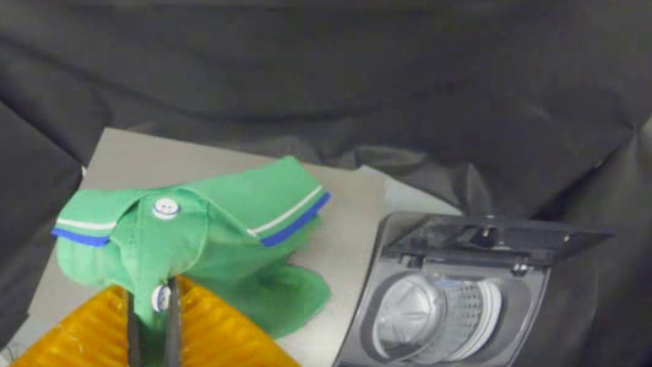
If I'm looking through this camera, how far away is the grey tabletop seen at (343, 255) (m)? Looks like 0.436 metres.
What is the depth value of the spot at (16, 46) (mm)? It's about 673 millimetres away.
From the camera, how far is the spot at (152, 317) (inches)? Approximately 4.8 inches.
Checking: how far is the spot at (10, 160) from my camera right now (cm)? Depth: 91.0 centimetres.
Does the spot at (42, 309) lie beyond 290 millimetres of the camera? yes
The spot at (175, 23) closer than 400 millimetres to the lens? no
